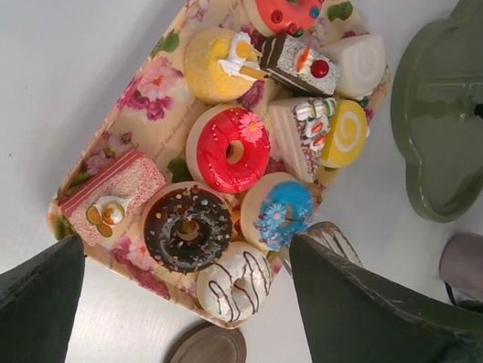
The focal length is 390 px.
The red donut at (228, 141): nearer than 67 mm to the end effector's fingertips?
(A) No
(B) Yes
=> (A)
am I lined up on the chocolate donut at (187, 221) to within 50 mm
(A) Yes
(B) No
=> (B)
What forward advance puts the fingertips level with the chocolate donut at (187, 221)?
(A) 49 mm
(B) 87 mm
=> (B)
